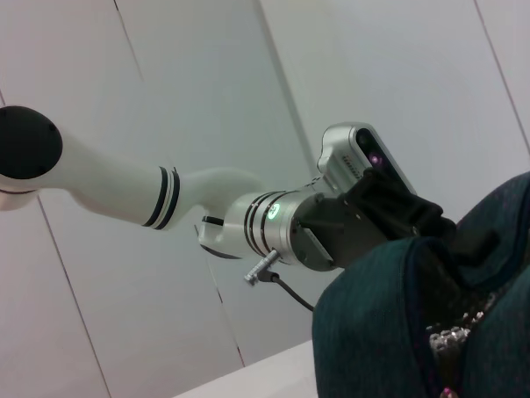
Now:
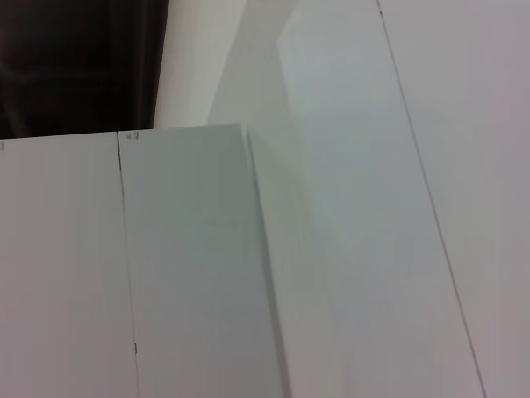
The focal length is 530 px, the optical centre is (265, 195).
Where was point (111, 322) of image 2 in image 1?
[143, 135]
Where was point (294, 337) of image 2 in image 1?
[315, 116]
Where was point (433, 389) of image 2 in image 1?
[456, 106]
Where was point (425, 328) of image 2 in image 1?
[446, 52]
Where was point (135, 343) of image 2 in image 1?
[170, 150]
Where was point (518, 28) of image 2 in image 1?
out of view
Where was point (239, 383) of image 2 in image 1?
[271, 168]
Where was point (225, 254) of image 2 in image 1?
[234, 54]
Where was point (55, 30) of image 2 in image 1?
out of view
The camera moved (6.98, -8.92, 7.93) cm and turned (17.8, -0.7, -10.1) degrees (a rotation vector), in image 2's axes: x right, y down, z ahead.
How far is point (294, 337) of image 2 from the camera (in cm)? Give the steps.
Match in image 1: (315, 116)
Lens distortion: small
Without the rotation = (315, 116) rotated by (-17.8, 0.7, 10.1) degrees = (320, 292)
Shift in y = 292 - 337 = -45 px
Pixels from centre = 292 - 195 = 97 px
Depth = (focal length * move down - pixels from centre * move ahead) / shift = (530 * (-8.92) - 97 * 7.93) / (-45) = (-4727.6 - 769.21) / (-45) = -5496.81 / (-45) = 122.2 cm
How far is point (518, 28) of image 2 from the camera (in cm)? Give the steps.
Match in image 1: out of view, so can't triangulate
Estimated depth: about 52.7 cm
